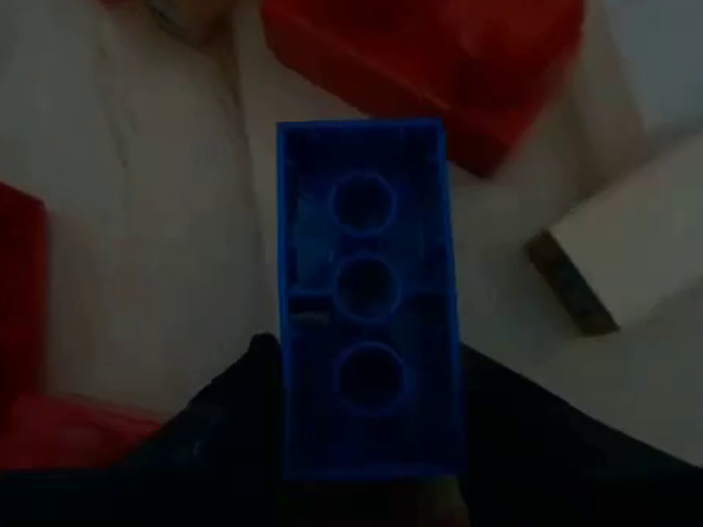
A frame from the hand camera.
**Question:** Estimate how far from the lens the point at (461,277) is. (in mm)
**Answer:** 119 mm.

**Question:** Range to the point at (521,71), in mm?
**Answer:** The point at (521,71) sits about 99 mm away.

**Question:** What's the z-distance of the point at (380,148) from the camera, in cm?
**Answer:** About 9.8 cm.

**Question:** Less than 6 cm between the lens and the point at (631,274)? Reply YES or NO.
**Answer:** NO

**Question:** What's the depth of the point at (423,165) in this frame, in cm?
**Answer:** 9.9 cm.

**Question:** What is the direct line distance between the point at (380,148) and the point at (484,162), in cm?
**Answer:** roughly 3.0 cm

